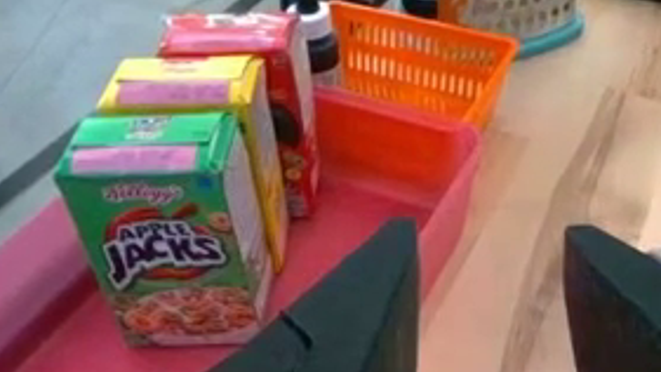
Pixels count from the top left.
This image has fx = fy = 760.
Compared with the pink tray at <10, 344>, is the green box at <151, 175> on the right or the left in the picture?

right

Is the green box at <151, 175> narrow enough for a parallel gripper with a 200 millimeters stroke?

Yes.

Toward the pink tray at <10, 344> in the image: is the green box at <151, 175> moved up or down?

down

